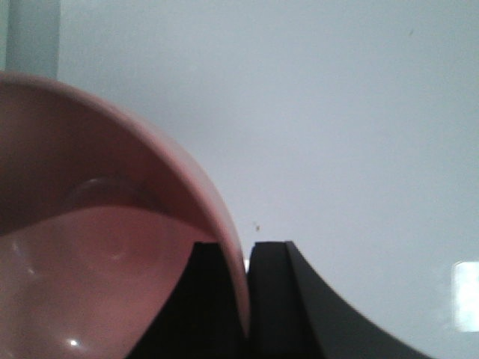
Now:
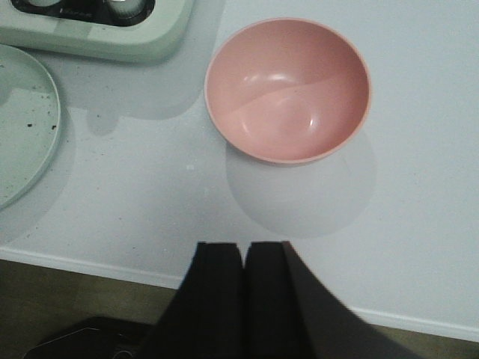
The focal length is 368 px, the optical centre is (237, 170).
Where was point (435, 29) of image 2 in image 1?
[325, 119]
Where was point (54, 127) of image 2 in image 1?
out of view
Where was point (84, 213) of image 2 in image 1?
out of view
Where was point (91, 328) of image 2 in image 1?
out of view
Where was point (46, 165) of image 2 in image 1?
out of view
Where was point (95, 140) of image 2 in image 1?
out of view
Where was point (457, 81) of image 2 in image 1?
[346, 188]
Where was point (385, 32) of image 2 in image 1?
[269, 129]
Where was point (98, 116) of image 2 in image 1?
out of view
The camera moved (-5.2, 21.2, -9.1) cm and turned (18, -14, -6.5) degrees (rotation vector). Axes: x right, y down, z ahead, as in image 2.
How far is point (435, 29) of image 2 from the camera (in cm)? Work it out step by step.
Same point in image 1: (325, 119)
Lens distortion: small
Without the rotation = (325, 119) rotated by (-18, 14, 6.5) degrees = (429, 254)
Parallax in y = 254 - 29 = 225 px
Pixels from centre = 254 - 170 = 84 px
Depth = (focal length · move down - pixels from centre · move ahead) / parallax = (368 · 21.2 - 84 · (-9.1)) / 225 = (7801.6 - (-764.4)) / 225 = 8566 / 225 = 38.1 cm
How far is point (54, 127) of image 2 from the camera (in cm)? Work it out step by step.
Same point in image 1: out of view, so can't triangulate
Estimated depth ≈ 36.0 cm
